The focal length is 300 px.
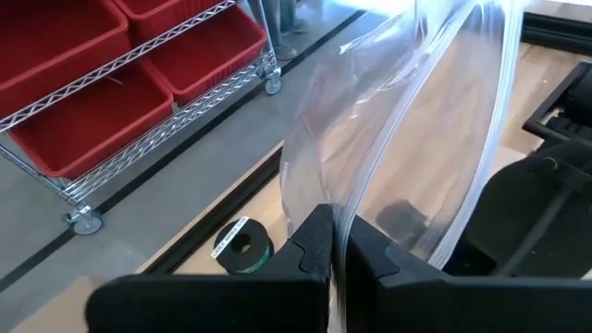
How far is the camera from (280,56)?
2.040 m

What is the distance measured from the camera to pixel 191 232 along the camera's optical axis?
39.7cm

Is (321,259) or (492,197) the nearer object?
(321,259)

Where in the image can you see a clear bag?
(416, 120)

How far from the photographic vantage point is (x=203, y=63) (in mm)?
1500

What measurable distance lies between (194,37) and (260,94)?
0.522 meters

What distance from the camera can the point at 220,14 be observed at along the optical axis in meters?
1.520

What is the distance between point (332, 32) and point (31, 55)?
1.777 metres

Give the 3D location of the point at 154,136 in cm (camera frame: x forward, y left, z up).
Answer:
(145.6, 70.6, 16.0)

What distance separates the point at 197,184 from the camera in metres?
1.515

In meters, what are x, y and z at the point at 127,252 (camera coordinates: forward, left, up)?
(1.331, 0.768, -0.376)

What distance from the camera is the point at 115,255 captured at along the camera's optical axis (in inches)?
52.30

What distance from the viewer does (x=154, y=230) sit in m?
1.384

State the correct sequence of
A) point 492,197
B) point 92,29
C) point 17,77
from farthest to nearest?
point 92,29, point 17,77, point 492,197

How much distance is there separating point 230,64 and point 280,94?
43.2cm

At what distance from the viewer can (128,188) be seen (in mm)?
1551

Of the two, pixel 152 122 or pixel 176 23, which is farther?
pixel 152 122

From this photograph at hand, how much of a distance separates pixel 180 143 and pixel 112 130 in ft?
1.318
